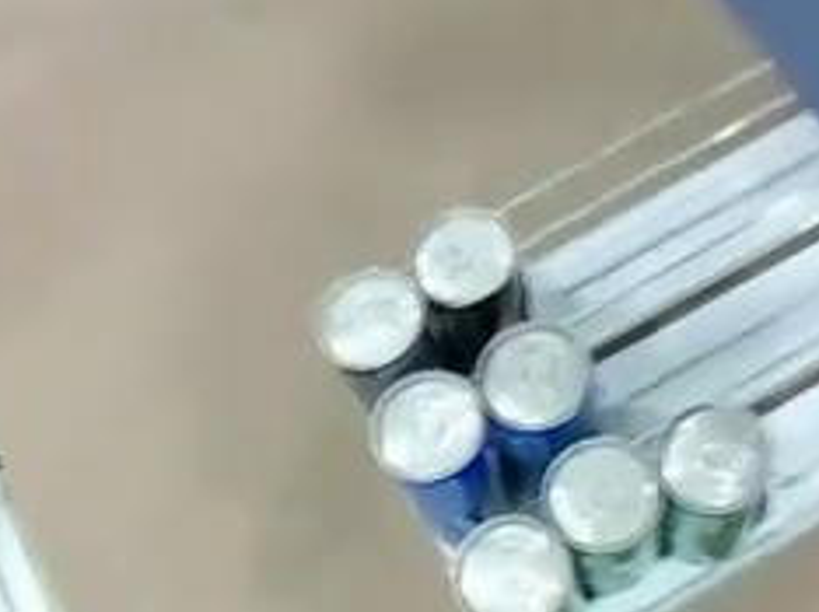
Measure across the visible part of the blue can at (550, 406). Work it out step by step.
Real size: about 4.5 cm
Edges: (491, 421), (589, 397)
Size in the image = sqrt((589 - 491)^2 + (421 - 397)^2) = 101 px
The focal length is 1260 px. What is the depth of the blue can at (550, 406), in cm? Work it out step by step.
Distance from the camera = focal length * real size / size in the image = 1260 * 4.5 / 101 = 56.1 cm
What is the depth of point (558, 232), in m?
0.740
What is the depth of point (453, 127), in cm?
76.5
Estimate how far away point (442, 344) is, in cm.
64.4
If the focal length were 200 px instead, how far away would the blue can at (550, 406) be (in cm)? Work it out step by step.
Distance from the camera = focal length * real size / size in the image = 200 * 4.5 / 101 = 8.9 cm
